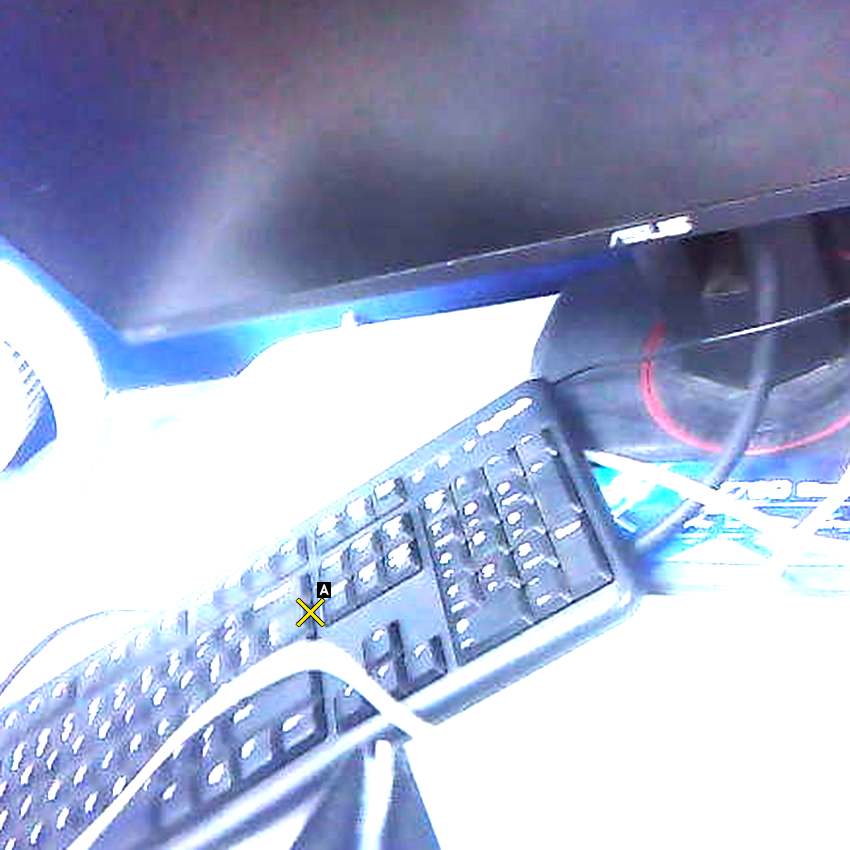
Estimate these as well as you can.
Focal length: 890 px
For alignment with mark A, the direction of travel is left.
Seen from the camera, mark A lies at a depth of 438 mm.
